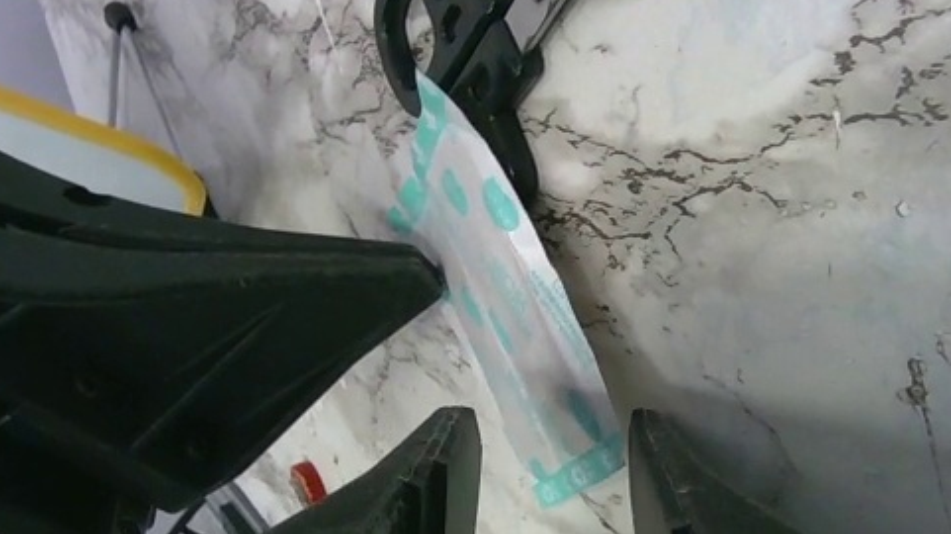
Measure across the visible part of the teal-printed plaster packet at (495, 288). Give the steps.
Physical size: about 8.7 cm
Opposite edges: (415, 137), (598, 481)
Apparent size = sqrt((598 - 415)^2 + (481 - 137)^2) = 390 px
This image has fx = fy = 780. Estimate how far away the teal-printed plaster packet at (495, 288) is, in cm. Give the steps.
Depth = focal length * physical size / apparent size = 780 * 8.7 / 390 = 17.4 cm
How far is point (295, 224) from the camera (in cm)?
27.8
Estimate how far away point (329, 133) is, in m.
0.229
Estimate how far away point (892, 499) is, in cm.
11.1
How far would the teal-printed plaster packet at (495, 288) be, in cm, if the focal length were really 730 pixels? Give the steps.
Depth = focal length * physical size / apparent size = 730 * 8.7 / 390 = 16.3 cm
